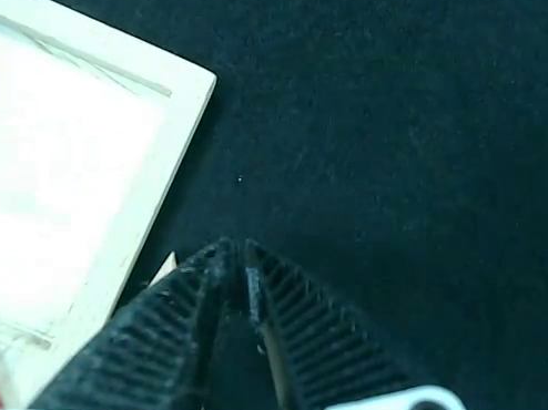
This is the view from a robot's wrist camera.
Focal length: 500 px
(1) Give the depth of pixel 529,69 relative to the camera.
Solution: approx. 6.7 inches
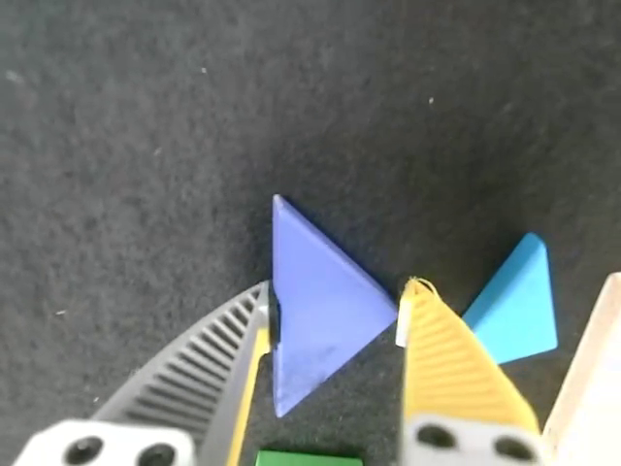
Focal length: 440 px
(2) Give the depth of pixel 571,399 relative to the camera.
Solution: approx. 5.1 inches
